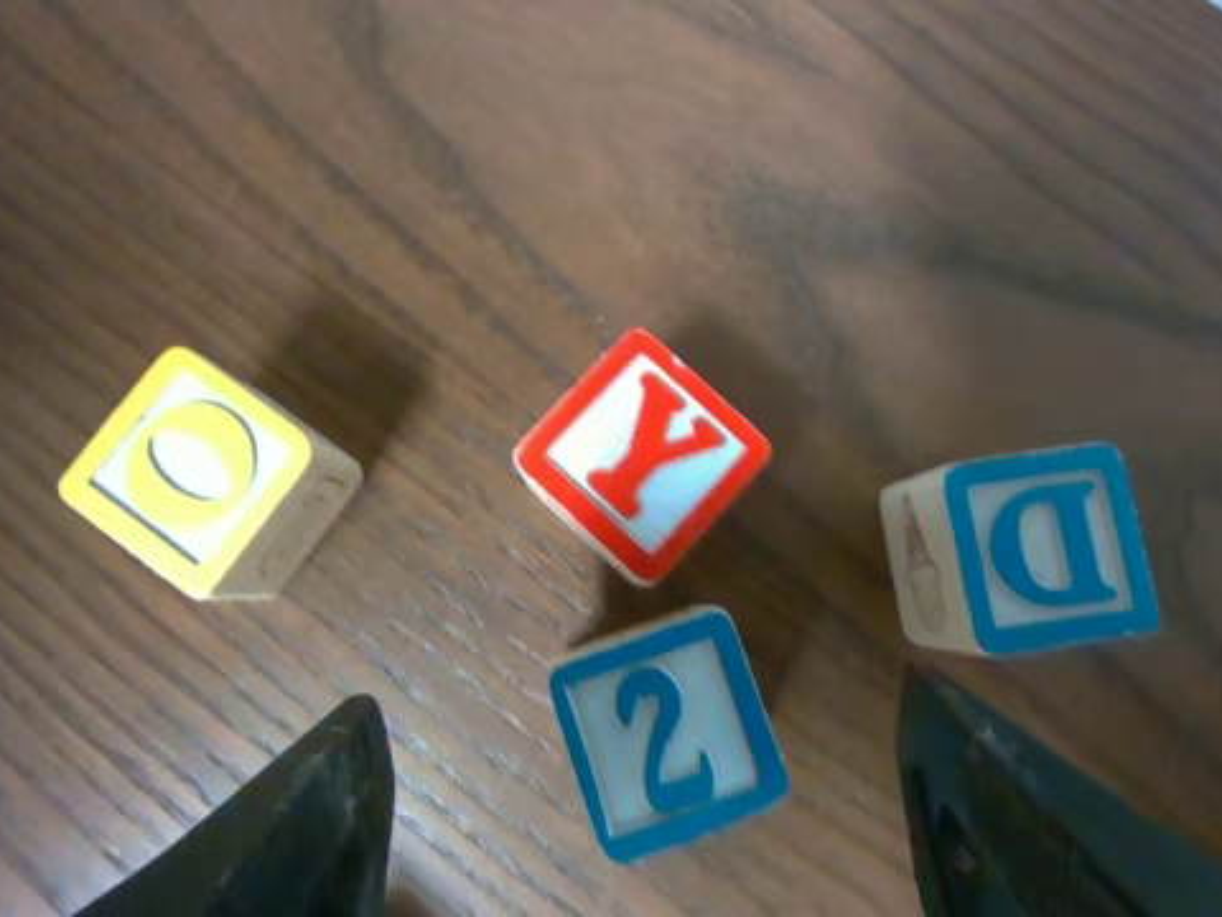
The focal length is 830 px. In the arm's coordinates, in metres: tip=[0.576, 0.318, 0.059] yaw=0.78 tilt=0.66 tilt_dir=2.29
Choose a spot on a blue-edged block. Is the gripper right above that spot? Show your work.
Blue-edged block: pixel (660, 704)
Going straight down, the gripper lands at: (612, 735)
Error right in the picture: about 0.007 m
Error up in the picture: about 0.004 m
Picture right, in the arm's axes = (cos(yaw), sin(yaw)) = (cos(0.78), sin(0.78)) = (0.711, 0.703)
Picture up, in the arm's axes = (-sin(yaw), cos(yaw)) = (-0.703, 0.711)
Move = error right * picture right + error up * picture up = 0.007 * (0.711, 0.703) + 0.004 * (-0.703, 0.711) = (0.002, 0.008) m
New position = tip + move = (0.576, 0.318) + (0.002, 0.008) = (0.578, 0.326) m
Distance to move = sqrt(0.002^2 + 0.008^2) = 0.008 m
Lined up (within 0.02 m)? 0.008 < 0.02, so yes
